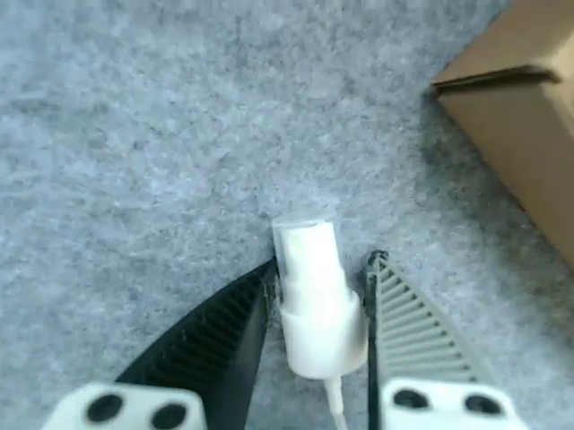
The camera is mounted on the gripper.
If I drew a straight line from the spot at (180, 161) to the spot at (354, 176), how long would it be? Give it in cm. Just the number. 4.9
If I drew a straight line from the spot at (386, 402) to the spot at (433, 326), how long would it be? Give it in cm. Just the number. 2.9
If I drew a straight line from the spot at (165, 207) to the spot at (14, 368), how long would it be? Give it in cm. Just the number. 6.2
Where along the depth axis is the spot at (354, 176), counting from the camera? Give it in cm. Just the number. 11.7
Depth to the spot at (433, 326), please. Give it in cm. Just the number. 9.6
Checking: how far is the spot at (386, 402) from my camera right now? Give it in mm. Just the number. 74
